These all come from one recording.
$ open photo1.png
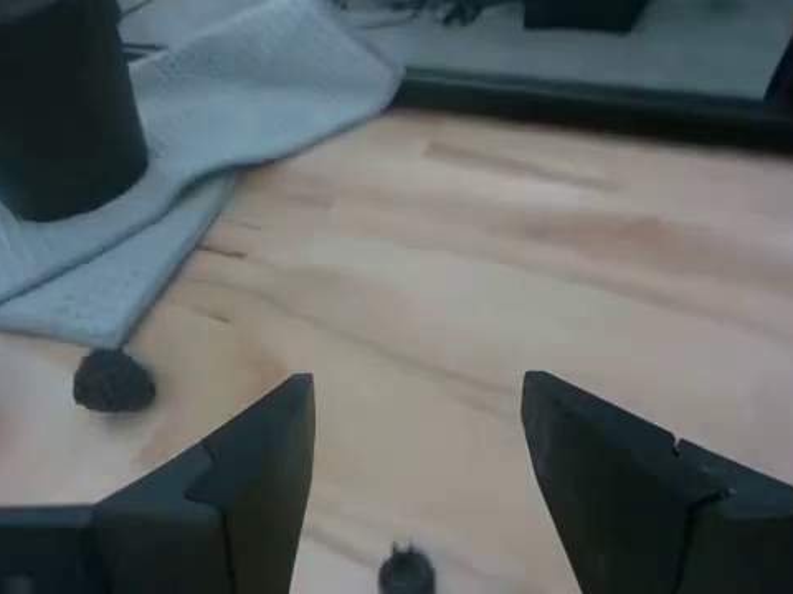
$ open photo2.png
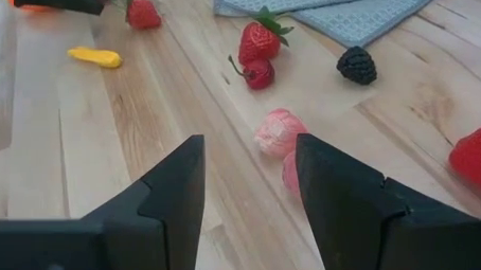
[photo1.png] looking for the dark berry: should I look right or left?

Left.

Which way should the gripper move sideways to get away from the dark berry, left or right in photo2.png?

Left.

